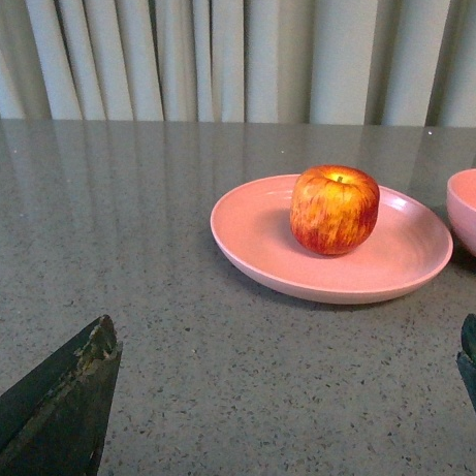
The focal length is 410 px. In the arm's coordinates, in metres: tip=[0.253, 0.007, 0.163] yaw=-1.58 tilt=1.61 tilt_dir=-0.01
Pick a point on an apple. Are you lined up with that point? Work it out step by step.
Apple: pixel (335, 199)
Going straight down, the gripper lands: below the picture
Gap right in the picture ≈ 0.058 m
Gap up in the picture ≈ 0.196 m
Picture right, in the arm's axes = (cos(yaw), sin(yaw)) = (cos(-1.58), sin(-1.58)) = (-0.009, -1.000)
Picture up, in the arm's axes = (-sin(yaw), cos(yaw)) = (1.000, -0.009)
Move = gap right × picture right + gap up × picture up = 0.058 × (-0.009, -1.000) + 0.196 × (1.000, -0.009) = (0.195, -0.060) m
Goal = tip + move = (0.253, 0.007) + (0.195, -0.060) = (0.448, -0.053) m
Length of the move = √(0.195² + (-0.060)²) = 0.204 m
Lined up (within 0.02 m)? 0.204 ≥ 0.02, so no
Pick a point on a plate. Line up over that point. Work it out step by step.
Plate: pixel (408, 248)
Going straight down, the gripper lands: below the picture
Gap right in the picture ≈ 0.131 m
Gap up in the picture ≈ 0.219 m
Picture right, in the arm's axes = (cos(yaw), sin(yaw)) = (cos(-1.58), sin(-1.58)) = (-0.009, -1.000)
Picture up, in the arm's axes = (-sin(yaw), cos(yaw)) = (1.000, -0.009)
Move = gap right × picture right + gap up × picture up = 0.131 × (-0.009, -1.000) + 0.219 × (1.000, -0.009) = (0.218, -0.133) m
Goal = tip + move = (0.253, 0.007) + (0.218, -0.133) = (0.471, -0.126) m
Length of the move = √(0.218² + (-0.133)²) = 0.255 m
Lined up before the move (within 0.02 m)? 0.255 ≥ 0.02, so no
